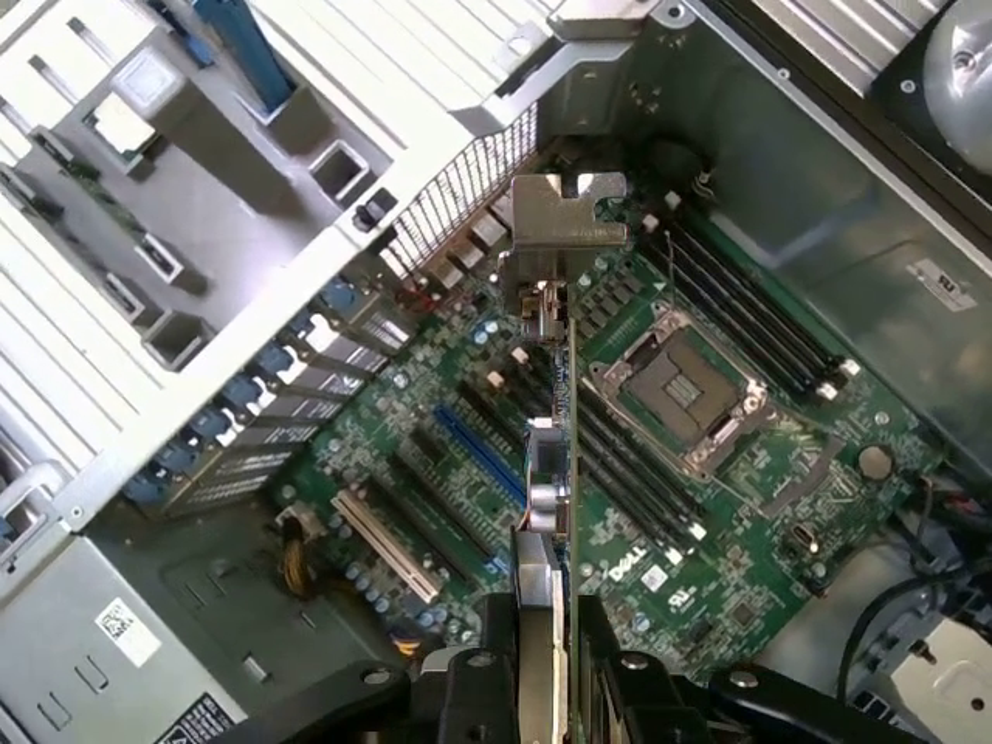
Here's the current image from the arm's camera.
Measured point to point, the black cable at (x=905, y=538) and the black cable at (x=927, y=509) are 4 centimeters apart.
